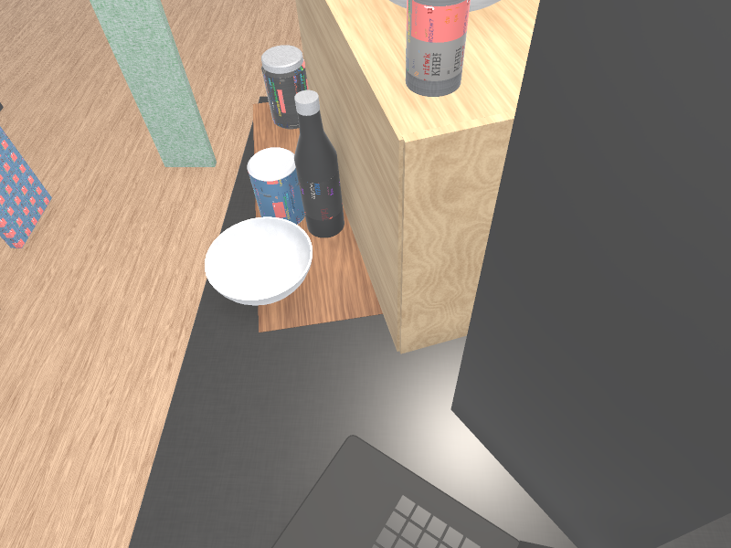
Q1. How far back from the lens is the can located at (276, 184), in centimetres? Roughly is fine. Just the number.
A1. 74

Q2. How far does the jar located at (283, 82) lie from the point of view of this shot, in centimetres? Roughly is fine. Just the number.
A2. 90

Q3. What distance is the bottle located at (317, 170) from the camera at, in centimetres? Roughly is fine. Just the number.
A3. 70

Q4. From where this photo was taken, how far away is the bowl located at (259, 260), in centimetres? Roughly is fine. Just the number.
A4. 78

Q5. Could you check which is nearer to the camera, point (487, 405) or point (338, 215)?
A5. point (487, 405)

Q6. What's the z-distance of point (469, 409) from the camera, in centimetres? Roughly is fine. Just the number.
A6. 58

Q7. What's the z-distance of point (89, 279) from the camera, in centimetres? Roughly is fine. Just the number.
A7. 195

